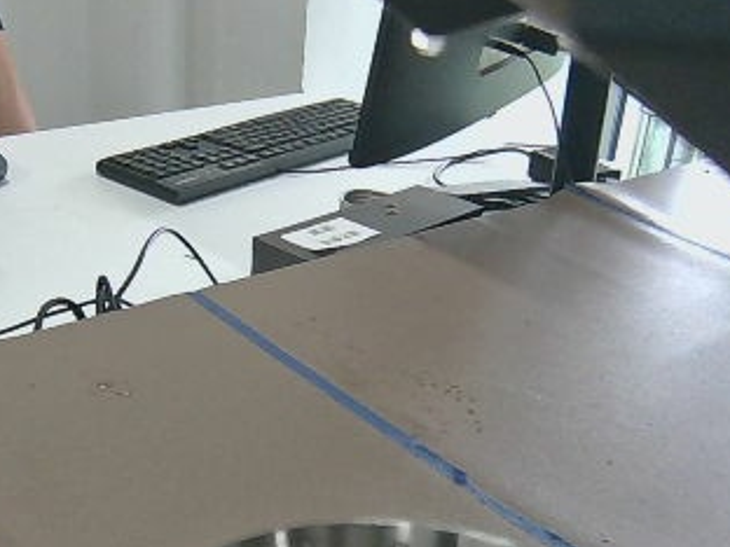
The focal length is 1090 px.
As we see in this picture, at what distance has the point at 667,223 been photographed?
3.129 feet

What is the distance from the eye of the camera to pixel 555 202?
97.2cm

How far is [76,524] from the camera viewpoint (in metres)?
0.50

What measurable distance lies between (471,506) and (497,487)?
0.02 meters

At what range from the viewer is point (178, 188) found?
3.914 feet

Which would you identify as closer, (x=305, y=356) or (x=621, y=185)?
(x=305, y=356)

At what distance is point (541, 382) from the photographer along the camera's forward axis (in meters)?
0.67

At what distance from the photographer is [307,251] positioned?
925 millimetres

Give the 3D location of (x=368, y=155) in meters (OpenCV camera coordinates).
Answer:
(0.002, -0.097, 0.916)

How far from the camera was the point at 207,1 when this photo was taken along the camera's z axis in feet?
8.28

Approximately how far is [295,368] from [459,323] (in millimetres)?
134

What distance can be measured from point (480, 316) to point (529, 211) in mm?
221

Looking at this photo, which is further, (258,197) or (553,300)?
(258,197)

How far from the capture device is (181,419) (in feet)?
1.95

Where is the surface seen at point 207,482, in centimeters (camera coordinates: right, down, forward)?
(-8.0, 10.6, 54.2)

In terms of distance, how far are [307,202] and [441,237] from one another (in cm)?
36.9

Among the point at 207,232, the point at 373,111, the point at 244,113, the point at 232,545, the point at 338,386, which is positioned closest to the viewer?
the point at 232,545

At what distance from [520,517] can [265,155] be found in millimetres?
839

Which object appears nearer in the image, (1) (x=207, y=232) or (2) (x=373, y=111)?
(2) (x=373, y=111)

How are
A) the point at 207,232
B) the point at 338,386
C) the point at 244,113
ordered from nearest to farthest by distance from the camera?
the point at 338,386 → the point at 207,232 → the point at 244,113

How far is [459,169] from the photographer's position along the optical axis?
1371mm

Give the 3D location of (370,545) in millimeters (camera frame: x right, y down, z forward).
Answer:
(1, 35, 136)

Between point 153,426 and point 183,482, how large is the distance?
5.7cm
